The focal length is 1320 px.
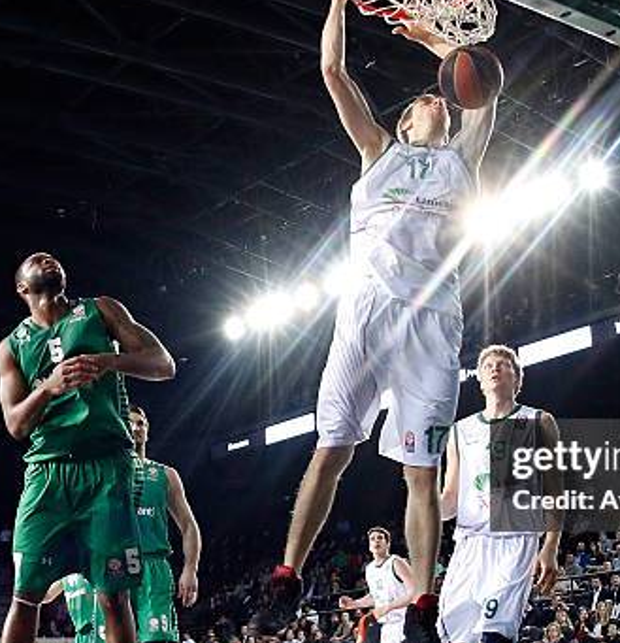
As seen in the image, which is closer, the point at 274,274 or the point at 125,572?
the point at 125,572

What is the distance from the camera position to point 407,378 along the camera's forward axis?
500 cm

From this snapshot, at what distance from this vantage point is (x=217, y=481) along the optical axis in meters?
25.8

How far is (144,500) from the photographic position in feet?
24.8

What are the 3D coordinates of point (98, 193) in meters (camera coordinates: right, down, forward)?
(-3.01, -1.84, 19.15)

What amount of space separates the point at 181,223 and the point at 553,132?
6462 mm

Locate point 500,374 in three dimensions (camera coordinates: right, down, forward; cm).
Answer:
(86, 24, 595)

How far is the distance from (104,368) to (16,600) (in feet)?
3.63

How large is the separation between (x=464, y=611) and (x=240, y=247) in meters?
13.5

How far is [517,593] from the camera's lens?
594 centimetres

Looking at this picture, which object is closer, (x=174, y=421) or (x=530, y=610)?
(x=530, y=610)

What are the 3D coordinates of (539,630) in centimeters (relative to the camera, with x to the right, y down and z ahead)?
(257, 346, 1474)

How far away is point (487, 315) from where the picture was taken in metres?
18.3

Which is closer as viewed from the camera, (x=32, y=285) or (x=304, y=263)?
(x=32, y=285)

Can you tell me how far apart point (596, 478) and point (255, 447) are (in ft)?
21.2

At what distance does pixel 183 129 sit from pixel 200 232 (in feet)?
7.21

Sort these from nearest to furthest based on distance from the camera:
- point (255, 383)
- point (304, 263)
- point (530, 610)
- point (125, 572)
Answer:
point (125, 572) < point (530, 610) < point (304, 263) < point (255, 383)

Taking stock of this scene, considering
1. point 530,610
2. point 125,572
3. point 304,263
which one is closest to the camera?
point 125,572

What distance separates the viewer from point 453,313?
5.13 m

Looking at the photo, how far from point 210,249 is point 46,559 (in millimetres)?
14712

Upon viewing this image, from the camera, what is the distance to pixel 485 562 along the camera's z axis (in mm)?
6125

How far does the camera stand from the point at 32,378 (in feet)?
19.2

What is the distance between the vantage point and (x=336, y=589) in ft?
66.1
